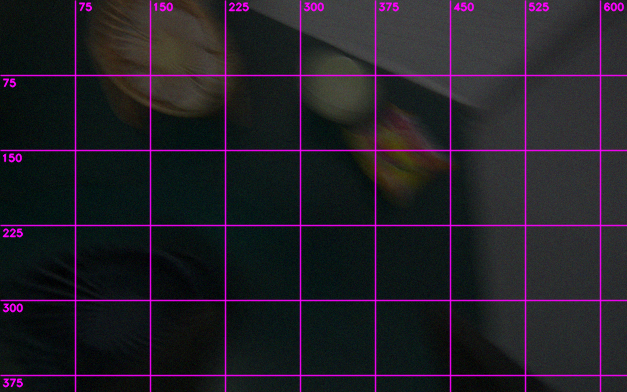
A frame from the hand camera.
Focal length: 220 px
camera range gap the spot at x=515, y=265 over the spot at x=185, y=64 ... 101 mm.
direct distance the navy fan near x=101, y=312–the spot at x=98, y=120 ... 276 mm.
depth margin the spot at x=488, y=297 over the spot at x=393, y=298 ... 47 mm.
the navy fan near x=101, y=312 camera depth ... 155 mm.
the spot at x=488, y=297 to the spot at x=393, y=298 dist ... 177 mm.
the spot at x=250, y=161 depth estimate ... 340 mm.
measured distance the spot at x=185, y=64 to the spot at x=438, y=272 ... 450 mm.
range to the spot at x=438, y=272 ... 345 mm.
